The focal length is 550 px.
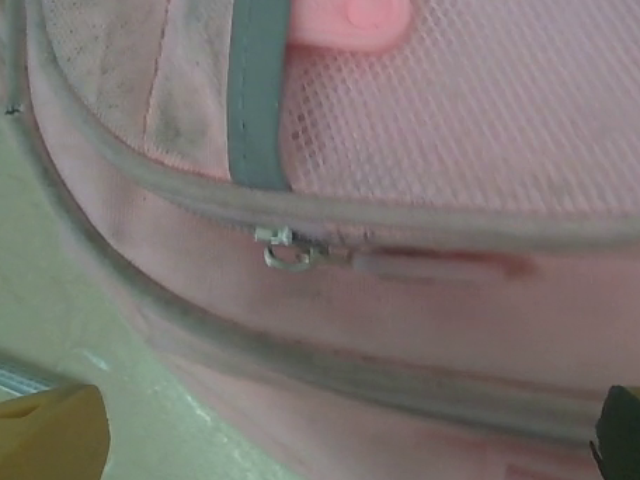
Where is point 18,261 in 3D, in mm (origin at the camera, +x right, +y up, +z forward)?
(-134, -9, 253)

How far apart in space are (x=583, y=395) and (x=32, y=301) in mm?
223

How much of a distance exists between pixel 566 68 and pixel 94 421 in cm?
10.7

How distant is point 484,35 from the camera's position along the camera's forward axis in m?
0.11

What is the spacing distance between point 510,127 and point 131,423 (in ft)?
0.60

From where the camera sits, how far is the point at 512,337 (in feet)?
0.37

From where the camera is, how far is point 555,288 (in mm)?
108

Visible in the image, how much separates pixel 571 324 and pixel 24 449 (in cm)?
9.6

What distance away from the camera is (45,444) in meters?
0.08

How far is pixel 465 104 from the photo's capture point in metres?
0.11

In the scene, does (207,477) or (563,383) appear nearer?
(563,383)

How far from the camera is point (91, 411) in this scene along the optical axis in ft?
0.31

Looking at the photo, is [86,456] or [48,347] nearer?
[86,456]

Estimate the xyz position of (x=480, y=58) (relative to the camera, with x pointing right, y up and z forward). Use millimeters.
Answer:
(32, 37, 108)

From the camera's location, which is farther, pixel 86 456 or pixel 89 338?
pixel 89 338

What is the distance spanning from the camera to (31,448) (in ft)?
0.26

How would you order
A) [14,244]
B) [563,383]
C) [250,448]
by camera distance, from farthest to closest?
[14,244]
[250,448]
[563,383]

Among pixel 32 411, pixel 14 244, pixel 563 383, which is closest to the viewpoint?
pixel 32 411

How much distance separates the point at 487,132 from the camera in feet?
0.35

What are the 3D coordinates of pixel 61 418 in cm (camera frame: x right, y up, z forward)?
(-3.8, -2.6, 8.5)

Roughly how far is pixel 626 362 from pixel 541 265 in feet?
0.09

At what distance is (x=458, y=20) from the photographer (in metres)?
0.11

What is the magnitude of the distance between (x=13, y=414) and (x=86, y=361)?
0.16 m
